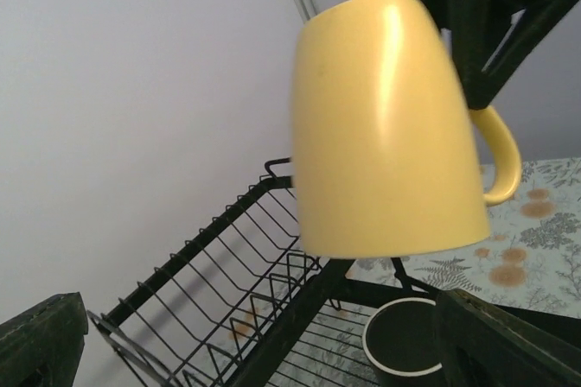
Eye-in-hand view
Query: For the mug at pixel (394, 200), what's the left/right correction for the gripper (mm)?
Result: About 52 millimetres right.
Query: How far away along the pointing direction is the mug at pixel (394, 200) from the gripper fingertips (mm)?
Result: Close to 54 millimetres.
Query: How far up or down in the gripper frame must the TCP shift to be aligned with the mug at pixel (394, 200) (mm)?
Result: Go 4 millimetres up.
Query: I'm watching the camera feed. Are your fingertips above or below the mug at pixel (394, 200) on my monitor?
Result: The fingertips appear below the mug at pixel (394, 200) in the camera image.
